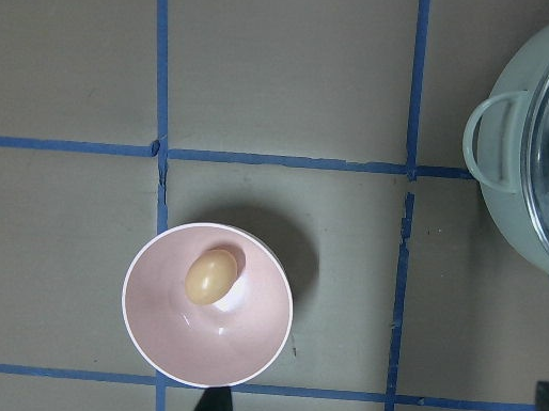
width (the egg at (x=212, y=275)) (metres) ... 0.06
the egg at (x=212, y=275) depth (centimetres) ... 46
